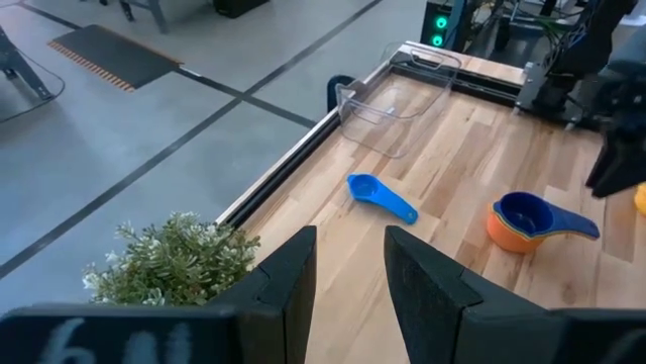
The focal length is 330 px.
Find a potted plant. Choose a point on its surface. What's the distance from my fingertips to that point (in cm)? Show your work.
Where the fingertips would meet: at (355, 242), depth ≈ 11.0 cm
Potted plant: at (185, 259), depth ≈ 25.4 cm
Ahead = object depth - fingertip depth = 25.4 - 11.0 = 14.4 cm
Right of the fingertips ≈ -11.9 cm
Down from the fingertips ≈ 3.9 cm
Distance = sqrt(ahead^2 + right^2 + down^2) = sqrt(14.4^2 + (-11.9)^2 + 3.9^2) = 19.1 cm
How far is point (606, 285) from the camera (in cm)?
45.8
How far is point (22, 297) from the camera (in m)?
1.40
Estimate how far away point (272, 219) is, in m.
0.56
